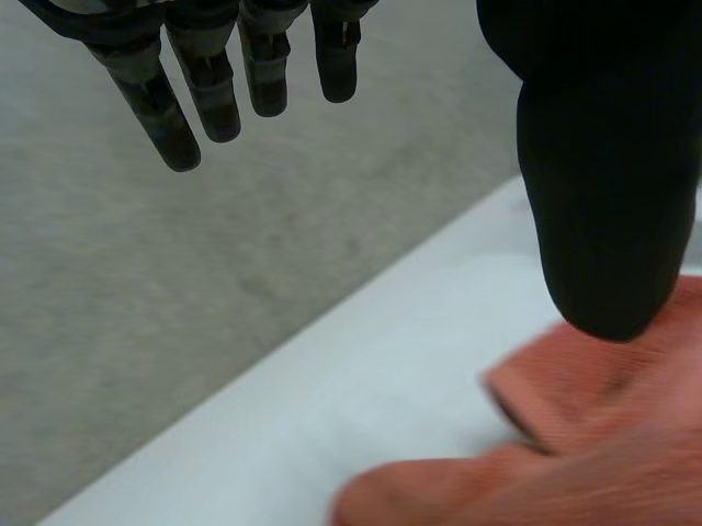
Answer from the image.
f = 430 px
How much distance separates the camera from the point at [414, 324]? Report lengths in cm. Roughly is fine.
The point at [414, 324] sits about 50 cm away.
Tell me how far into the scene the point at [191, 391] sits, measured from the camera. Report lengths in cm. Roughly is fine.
Looks like 63 cm.
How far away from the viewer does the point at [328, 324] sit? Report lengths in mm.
Roughly 636 mm from the viewpoint.
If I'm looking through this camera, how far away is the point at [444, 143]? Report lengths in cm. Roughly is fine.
The camera is 86 cm from the point at [444, 143].
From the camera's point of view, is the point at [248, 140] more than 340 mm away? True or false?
True.
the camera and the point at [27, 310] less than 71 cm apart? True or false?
True.
